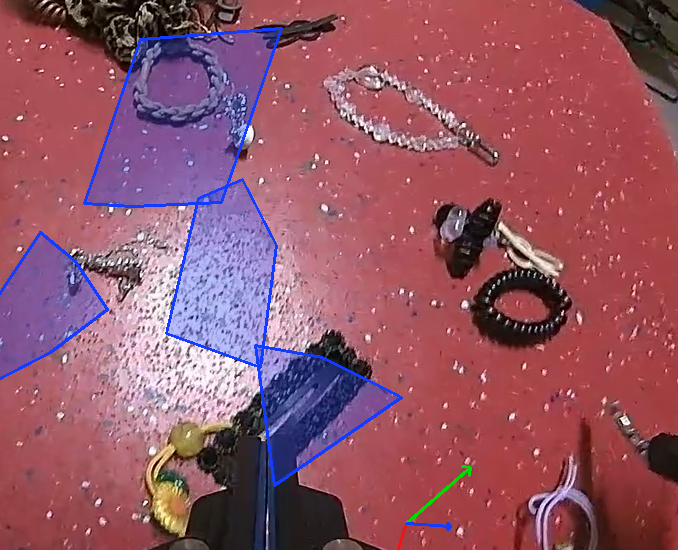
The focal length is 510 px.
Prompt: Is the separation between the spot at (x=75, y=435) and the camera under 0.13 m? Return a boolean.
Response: false

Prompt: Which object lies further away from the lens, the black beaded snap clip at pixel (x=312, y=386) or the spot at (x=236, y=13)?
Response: the spot at (x=236, y=13)

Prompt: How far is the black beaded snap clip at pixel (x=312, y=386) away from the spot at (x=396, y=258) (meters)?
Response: 0.081 m

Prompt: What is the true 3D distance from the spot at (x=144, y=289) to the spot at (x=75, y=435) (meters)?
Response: 0.068 m

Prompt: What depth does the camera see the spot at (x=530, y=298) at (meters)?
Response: 0.278 m

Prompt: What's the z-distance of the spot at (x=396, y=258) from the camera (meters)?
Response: 0.256 m

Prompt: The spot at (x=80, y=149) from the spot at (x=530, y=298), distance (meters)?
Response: 0.252 m

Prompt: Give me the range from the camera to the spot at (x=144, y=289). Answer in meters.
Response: 0.206 m

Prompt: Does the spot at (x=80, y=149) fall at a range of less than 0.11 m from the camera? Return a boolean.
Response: false

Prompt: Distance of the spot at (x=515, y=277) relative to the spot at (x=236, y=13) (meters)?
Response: 0.233 m

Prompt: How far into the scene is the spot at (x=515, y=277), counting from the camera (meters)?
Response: 0.273 m

